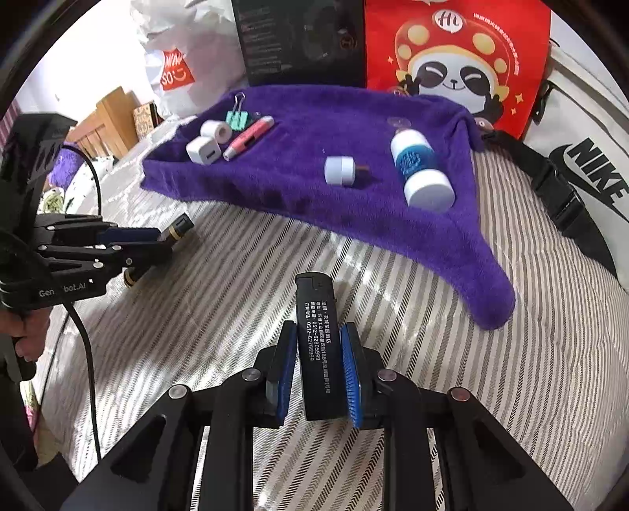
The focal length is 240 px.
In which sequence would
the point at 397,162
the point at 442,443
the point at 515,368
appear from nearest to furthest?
the point at 442,443 → the point at 515,368 → the point at 397,162

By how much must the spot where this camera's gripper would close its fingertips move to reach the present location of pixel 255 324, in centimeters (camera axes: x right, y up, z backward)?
(-4.0, 0.1, -1.2)

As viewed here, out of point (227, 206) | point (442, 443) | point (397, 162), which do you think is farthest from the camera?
point (227, 206)

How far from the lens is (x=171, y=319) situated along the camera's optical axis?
0.482 ft

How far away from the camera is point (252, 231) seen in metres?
0.180

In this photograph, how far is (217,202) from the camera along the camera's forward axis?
20.3 centimetres

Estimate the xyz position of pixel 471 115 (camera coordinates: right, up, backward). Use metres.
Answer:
(0.171, 0.171, -0.191)

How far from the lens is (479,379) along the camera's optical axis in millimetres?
108

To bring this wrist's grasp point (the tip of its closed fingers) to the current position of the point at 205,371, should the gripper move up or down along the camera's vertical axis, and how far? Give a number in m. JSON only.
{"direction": "down", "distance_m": 0.028}

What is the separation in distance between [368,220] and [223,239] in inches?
4.38

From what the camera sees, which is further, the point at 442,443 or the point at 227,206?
the point at 227,206

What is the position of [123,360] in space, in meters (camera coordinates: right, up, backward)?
(-0.151, -0.072, -0.130)

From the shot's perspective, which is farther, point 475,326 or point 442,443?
point 475,326

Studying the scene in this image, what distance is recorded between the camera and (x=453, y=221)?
0.121 metres

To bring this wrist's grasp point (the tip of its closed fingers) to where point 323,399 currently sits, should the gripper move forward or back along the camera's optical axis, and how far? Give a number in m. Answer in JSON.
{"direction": "back", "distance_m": 0.029}

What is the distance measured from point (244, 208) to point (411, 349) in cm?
16.6

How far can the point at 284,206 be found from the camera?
0.169m

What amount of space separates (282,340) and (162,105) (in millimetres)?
520

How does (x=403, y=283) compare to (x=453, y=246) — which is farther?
(x=403, y=283)

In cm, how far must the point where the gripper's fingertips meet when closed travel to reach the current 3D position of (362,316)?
2.7

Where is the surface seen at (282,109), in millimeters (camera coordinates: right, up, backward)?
(-53, 222, -286)

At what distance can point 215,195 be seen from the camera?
0.193 metres

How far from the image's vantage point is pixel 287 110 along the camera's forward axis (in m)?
0.284

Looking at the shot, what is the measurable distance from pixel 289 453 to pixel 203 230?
178mm

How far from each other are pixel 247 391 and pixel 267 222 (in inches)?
5.40

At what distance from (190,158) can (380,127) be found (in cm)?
22.5

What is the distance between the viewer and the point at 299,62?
267mm
